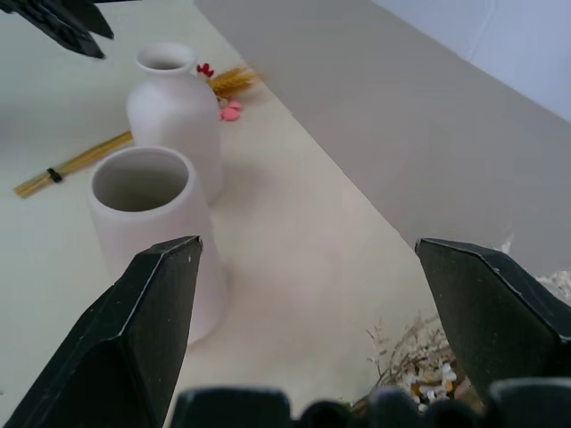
| farther target (pixel column 537, row 67, pixel column 508, row 292) | pixel column 537, row 67 |
| farther target (pixel column 471, row 294, pixel column 421, row 381) | pixel column 421, row 381 |
| farther target (pixel column 89, row 180, pixel column 57, row 152) | pixel column 57, row 152 |
| range to pixel column 218, row 48 | 58 cm |
